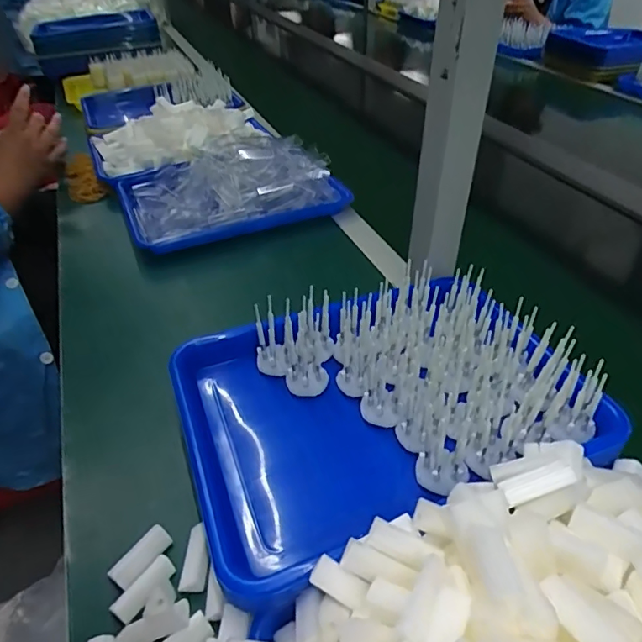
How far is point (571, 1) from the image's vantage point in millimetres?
1906

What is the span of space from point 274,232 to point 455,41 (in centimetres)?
38.4

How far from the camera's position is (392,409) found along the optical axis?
1.402 ft

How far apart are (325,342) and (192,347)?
0.128 metres

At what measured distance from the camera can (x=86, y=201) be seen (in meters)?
0.860

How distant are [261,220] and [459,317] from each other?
37.3 centimetres

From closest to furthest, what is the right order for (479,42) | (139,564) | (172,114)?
(139,564) → (479,42) → (172,114)

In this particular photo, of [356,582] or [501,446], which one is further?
[501,446]

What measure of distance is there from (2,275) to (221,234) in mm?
412

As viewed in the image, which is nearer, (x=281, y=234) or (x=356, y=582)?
(x=356, y=582)

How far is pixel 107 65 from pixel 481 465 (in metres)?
1.381

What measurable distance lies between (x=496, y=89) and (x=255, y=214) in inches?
60.97

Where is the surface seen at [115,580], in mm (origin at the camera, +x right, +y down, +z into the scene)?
(-147, 186, 361)

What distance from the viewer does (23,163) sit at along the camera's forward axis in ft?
2.970

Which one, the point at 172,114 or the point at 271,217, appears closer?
the point at 271,217

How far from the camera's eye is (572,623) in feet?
0.813

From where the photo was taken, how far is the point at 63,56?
55.46 inches

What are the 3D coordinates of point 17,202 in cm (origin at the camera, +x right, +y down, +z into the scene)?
(-51.6, -20.2, 85.5)

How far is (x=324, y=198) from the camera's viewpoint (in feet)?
2.555

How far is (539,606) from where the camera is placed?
0.795 ft

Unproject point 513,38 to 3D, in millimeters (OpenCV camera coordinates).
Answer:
(628, -921, 1639)

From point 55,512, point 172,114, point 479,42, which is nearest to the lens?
point 479,42

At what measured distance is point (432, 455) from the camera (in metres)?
0.380
